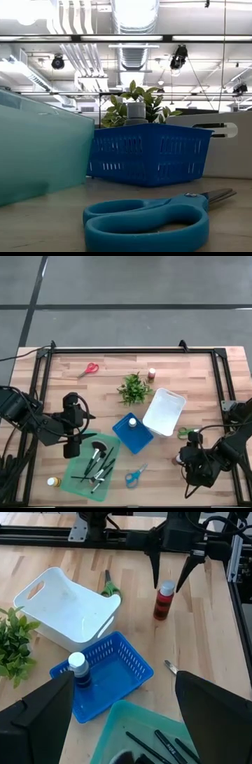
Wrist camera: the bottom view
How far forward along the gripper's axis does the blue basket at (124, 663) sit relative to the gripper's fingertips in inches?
12.8 in
